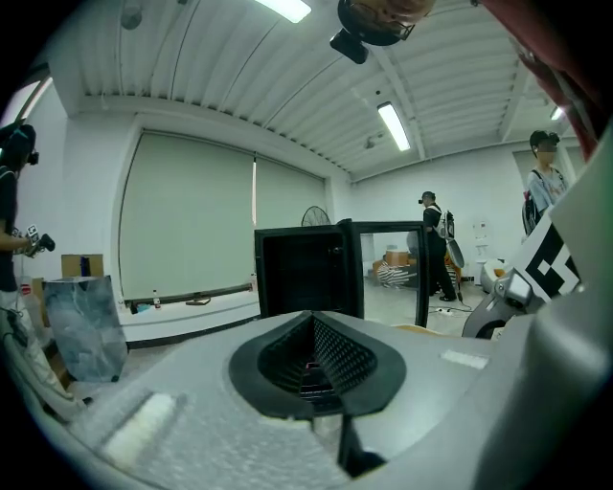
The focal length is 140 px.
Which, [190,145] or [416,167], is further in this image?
[416,167]

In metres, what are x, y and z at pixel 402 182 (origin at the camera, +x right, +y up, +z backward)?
(2.147, 1.361, -2.782)

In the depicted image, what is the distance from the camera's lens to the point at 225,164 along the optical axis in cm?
176.7

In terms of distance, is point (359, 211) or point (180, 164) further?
point (359, 211)

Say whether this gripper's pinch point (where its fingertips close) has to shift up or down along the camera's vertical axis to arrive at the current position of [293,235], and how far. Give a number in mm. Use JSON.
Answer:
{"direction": "up", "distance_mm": 79}

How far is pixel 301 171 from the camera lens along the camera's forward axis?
9.135 feet

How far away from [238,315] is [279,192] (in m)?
1.964

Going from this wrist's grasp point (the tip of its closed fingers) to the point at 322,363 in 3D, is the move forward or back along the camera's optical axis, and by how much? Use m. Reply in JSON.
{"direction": "back", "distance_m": 0.025}

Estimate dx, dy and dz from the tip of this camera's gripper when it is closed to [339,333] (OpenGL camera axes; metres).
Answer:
(0.011, -0.001, 0.033)

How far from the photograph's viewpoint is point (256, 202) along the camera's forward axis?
2091mm

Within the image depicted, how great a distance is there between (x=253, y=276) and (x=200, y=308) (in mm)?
749

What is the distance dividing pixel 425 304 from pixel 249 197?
7.400 feet

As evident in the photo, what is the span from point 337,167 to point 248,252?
282.5 cm

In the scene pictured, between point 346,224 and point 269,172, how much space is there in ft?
7.285

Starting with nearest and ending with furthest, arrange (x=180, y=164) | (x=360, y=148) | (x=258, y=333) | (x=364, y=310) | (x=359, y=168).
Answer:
1. (x=258, y=333)
2. (x=364, y=310)
3. (x=180, y=164)
4. (x=360, y=148)
5. (x=359, y=168)

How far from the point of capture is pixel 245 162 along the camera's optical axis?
1.983 m

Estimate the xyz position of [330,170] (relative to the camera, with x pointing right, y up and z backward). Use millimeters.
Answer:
(532, 1626, -3055)

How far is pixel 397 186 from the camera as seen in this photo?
2862 mm

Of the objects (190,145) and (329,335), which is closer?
(329,335)

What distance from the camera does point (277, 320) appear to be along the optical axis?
0.095 m

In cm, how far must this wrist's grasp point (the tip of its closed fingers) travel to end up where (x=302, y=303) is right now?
74.4

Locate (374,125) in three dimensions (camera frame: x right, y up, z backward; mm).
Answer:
(1106, 1916, -1862)

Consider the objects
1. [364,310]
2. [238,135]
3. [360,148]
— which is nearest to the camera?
[364,310]

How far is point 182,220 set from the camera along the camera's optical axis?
1.389 m

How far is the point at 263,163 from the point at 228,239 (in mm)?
1408

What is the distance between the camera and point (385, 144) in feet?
7.510

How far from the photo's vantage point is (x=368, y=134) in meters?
2.086
